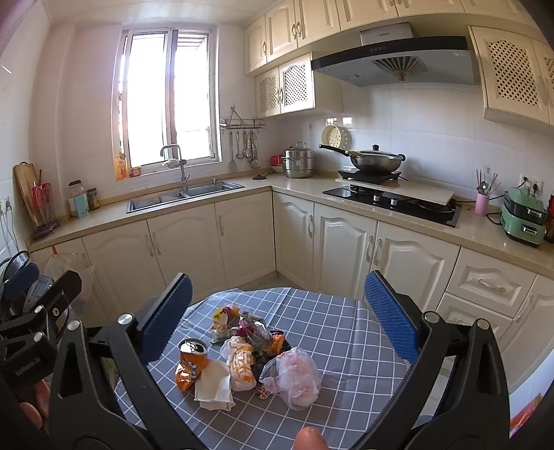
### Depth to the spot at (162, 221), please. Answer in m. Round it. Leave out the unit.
1.1

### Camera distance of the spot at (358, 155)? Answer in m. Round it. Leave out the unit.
1.1

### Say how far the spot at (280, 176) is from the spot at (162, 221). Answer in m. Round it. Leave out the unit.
1.1

